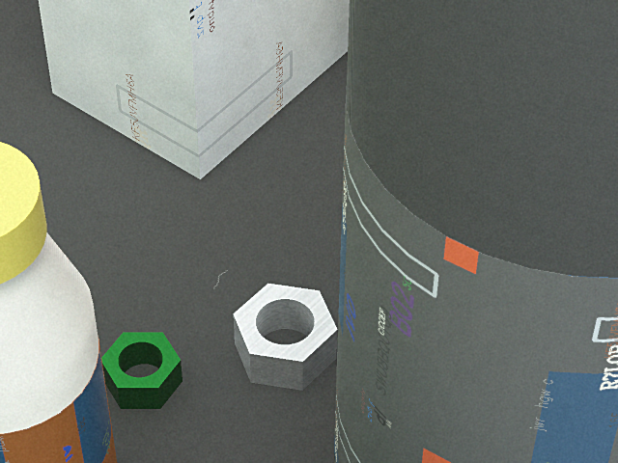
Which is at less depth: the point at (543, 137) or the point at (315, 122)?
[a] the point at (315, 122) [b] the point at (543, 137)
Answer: b
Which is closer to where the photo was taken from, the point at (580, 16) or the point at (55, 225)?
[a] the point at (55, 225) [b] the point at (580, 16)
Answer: b
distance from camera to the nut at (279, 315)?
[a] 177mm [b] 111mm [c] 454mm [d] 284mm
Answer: c
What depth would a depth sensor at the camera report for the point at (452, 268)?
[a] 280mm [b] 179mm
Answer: a
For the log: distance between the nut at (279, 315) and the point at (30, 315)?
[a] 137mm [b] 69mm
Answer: a
